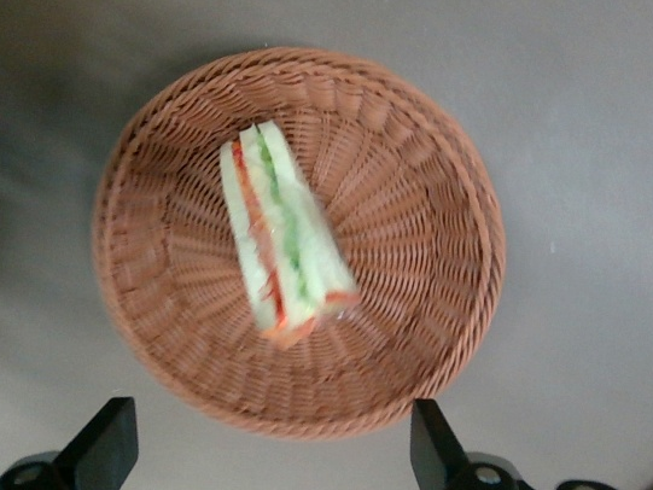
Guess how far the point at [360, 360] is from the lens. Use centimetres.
It's about 39.3 cm away.
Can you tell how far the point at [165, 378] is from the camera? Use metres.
Maybe 0.365 m.
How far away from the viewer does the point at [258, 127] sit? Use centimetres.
Around 32.3 cm.
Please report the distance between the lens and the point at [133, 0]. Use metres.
0.333 m or so.
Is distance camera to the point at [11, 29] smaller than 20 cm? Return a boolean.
false
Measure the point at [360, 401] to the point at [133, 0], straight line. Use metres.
About 0.346 m apart.
